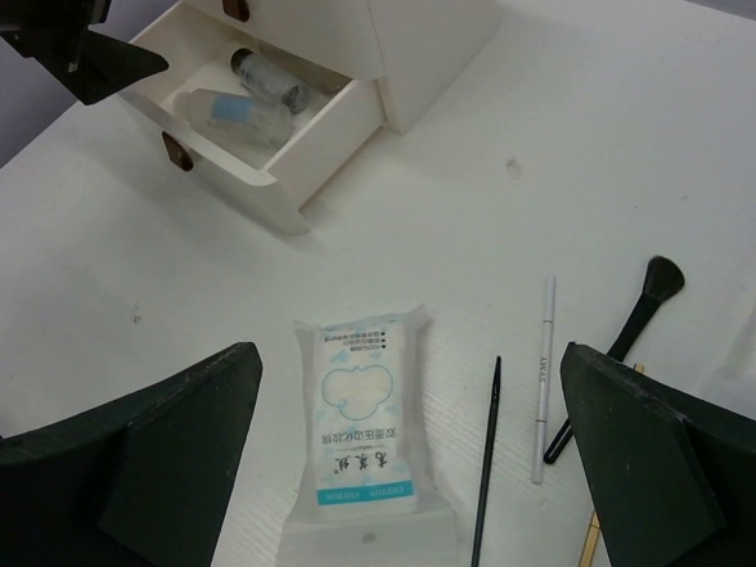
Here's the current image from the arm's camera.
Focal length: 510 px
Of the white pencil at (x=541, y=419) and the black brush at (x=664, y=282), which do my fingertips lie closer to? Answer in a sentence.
Weighing the white pencil at (x=541, y=419) against the black brush at (x=664, y=282), the one closer to the hand is the white pencil.
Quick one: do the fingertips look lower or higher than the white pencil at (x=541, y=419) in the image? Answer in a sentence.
The fingertips are higher in the image.
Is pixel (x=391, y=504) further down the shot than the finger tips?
Yes.
